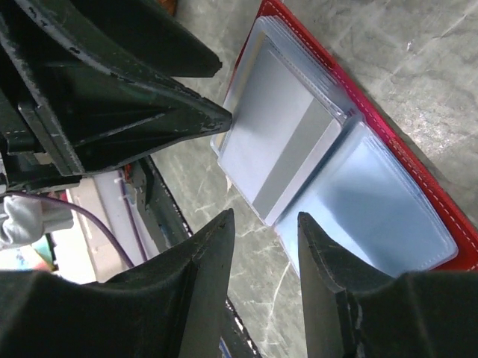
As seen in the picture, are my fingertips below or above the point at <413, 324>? Above.
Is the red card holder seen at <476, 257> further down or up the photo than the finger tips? Down.
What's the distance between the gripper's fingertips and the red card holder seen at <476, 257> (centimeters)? Approx. 8.5 cm.
